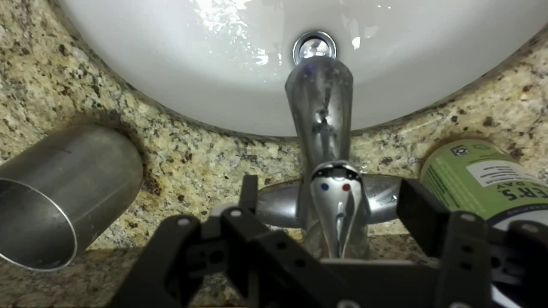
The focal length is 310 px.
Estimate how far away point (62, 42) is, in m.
0.27
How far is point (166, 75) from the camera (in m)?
0.28
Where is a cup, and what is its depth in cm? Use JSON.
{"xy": [92, 164], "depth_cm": 24.0}
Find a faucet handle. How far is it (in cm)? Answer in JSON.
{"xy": [338, 207], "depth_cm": 17.7}
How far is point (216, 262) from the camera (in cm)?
11.6
